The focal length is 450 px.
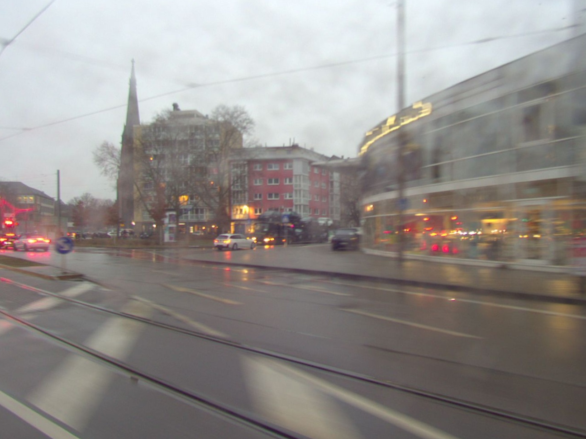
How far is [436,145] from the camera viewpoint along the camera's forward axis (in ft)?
80.5

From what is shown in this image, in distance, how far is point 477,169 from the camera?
1765 centimetres

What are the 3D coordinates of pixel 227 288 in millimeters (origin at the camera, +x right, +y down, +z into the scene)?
(-1771, 1820, 12200)

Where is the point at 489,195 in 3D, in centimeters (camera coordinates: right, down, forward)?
(798, -94, 1855)

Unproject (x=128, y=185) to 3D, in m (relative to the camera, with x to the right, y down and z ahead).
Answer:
(-23.82, -4.77, 64.59)

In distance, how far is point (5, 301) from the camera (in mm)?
9506

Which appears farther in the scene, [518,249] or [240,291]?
[518,249]

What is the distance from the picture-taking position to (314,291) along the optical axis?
11545 millimetres

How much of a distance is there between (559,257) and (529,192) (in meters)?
2.80

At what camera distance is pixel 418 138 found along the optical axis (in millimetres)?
20619

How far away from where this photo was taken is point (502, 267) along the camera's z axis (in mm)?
16232

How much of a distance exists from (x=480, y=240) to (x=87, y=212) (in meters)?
53.3

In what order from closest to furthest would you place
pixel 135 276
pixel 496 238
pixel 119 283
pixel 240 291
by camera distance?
1. pixel 240 291
2. pixel 119 283
3. pixel 135 276
4. pixel 496 238

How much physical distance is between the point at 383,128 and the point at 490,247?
360 inches

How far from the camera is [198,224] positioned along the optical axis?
74.6m

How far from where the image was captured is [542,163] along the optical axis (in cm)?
1518

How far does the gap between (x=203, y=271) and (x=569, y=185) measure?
546 inches

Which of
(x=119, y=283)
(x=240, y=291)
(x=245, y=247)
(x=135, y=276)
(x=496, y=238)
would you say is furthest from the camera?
(x=245, y=247)

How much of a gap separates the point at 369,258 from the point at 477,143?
819 centimetres

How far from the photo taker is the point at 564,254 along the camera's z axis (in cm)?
1523

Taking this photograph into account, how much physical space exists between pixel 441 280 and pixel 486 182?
5.74m

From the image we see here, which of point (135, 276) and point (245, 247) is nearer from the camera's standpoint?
point (135, 276)

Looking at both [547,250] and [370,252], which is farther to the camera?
[370,252]
